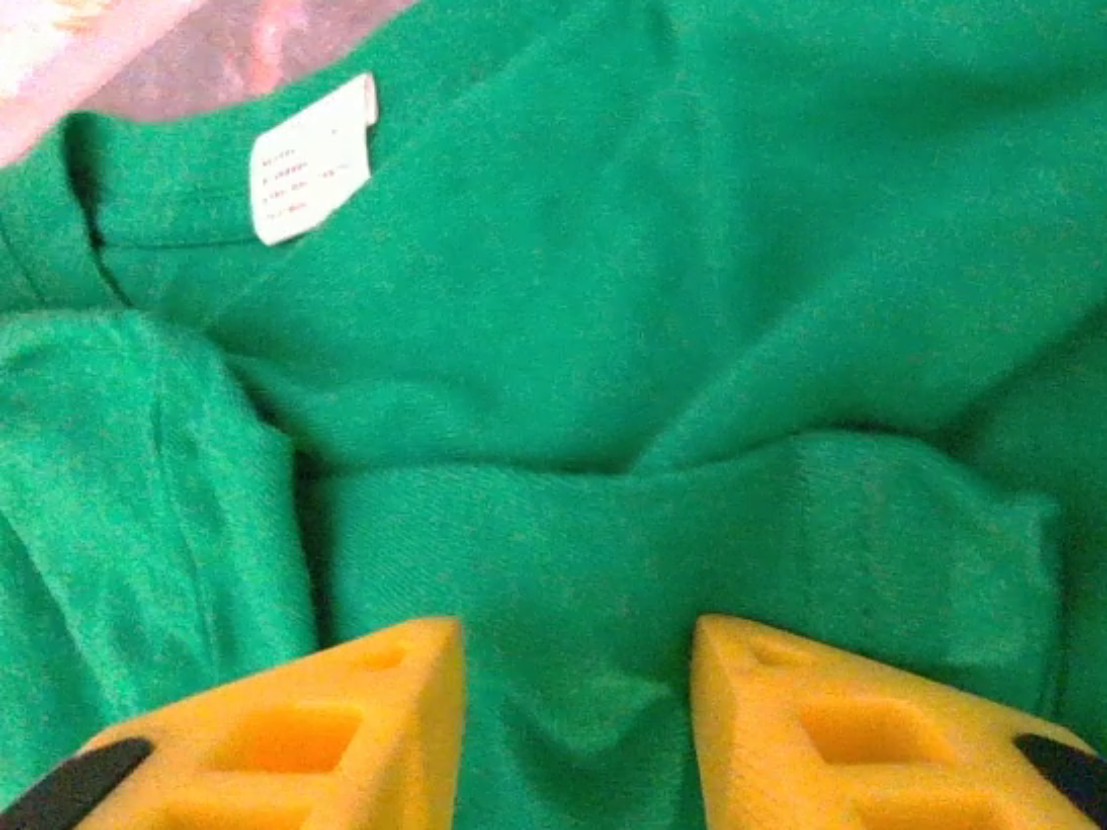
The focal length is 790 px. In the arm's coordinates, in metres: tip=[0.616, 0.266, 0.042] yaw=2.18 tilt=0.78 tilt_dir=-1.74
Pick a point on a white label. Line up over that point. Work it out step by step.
White label: pixel (308, 162)
Where the gripper would land: (586, 647)
Gap right in the picture ≈ -0.061 m
Gap up in the picture ≈ 0.072 m
Picture right, in the arm's axes = (cos(yaw), sin(yaw)) = (cos(2.18), sin(2.18)) = (-0.572, 0.820)
Picture up, in the arm's axes = (-sin(yaw), cos(yaw)) = (-0.820, -0.572)
Move = gap right · picture right + gap up · picture up = -0.061 · (-0.572, 0.820) + 0.072 · (-0.820, -0.572) = (-0.024, -0.091) m
New position = tip + move = (0.616, 0.266) + (-0.024, -0.091) = (0.592, 0.175) m
Distance to move = √((-0.024)² + (-0.091)²) = 0.094 m
Lined up already (within 0.02 m)? 0.094 ≥ 0.02, so no
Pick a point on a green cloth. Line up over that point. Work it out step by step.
Green cloth: pixel (761, 280)
Where the gripper would land: (586, 647)
Gap right in the picture ≈ 0.020 m
Gap up in the picture ≈ 0.043 m
Picture right, in the arm's axes = (cos(yaw), sin(yaw)) = (cos(2.18), sin(2.18)) = (-0.572, 0.820)
Picture up, in the arm's axes = (-sin(yaw), cos(yaw)) = (-0.820, -0.572)
Move = gap right · picture right + gap up · picture up = 0.020 · (-0.572, 0.820) + 0.043 · (-0.820, -0.572) = (-0.047, -0.008) m
New position = tip + move = (0.616, 0.266) + (-0.047, -0.008) = (0.569, 0.258) m
Distance to move = √((-0.047)² + (-0.008)²) = 0.048 m
Lined up already (within 0.02 m)? 0.048 ≥ 0.02, so no
